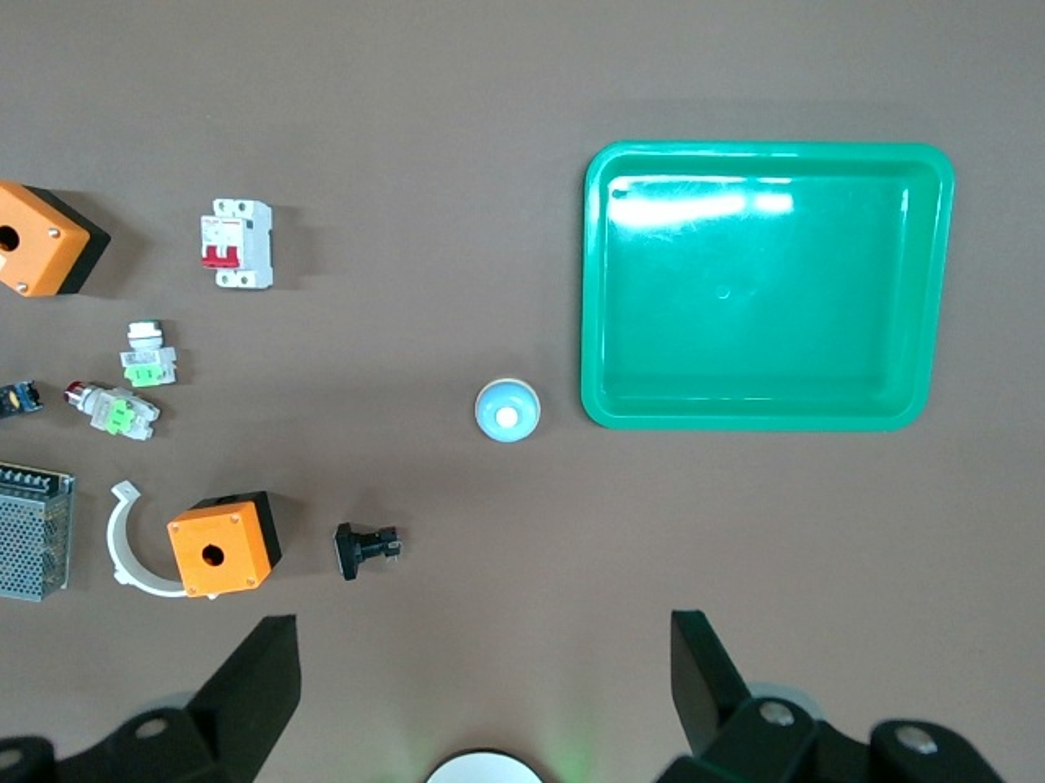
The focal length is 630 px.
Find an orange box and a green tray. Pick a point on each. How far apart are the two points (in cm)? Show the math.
Orange box: at (222, 539), depth ≈ 59.0 cm
Green tray: at (763, 276), depth ≈ 60.4 cm
Difference in the image plane ≈ 57.0 cm
Depth difference = 60.4 − 59.0 = 1.4 cm
Distance = √(difference in the image plane² + depth difference²) = √(57.0² + 1.4²) = 57.0 cm
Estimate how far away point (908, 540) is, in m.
0.654
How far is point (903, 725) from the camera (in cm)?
10.2
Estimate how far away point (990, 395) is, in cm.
62.3
